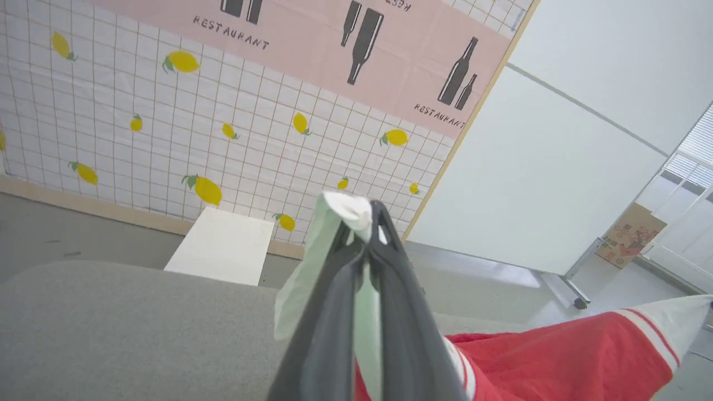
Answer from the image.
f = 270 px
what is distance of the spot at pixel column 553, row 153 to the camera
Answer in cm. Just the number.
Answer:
115.4
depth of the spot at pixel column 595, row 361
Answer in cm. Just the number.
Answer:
20.4
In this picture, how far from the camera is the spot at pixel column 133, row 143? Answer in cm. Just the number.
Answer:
74.0
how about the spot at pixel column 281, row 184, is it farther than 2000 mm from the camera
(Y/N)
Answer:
N
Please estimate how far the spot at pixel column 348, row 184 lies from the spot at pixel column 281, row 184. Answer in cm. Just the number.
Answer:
21.5
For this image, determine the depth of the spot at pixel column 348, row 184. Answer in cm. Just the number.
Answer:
88.2
